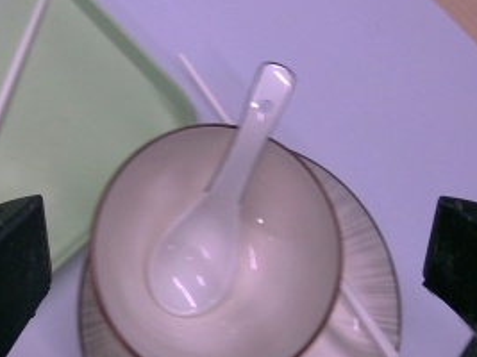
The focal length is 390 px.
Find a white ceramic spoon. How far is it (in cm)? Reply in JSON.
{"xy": [218, 220], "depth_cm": 20.0}
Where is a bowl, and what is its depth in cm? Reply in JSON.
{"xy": [290, 266], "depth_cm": 20.7}
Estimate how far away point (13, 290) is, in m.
0.075
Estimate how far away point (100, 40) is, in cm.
25.7
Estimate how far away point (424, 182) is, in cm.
28.1
